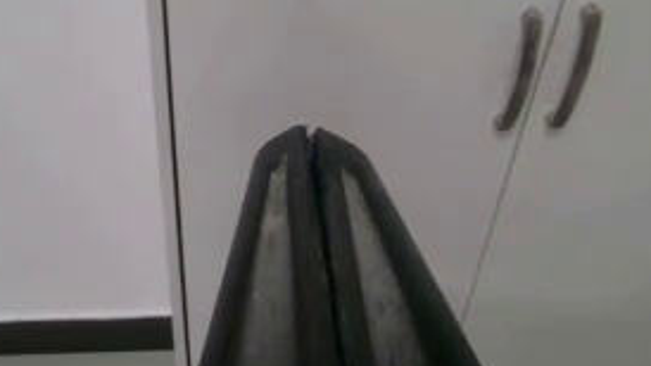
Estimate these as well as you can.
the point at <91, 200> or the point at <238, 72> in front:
point at <238, 72>
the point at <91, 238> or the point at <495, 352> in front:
point at <495, 352>
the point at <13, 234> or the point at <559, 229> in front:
point at <559, 229>
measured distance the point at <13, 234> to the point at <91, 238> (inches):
3.9
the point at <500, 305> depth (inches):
28.2
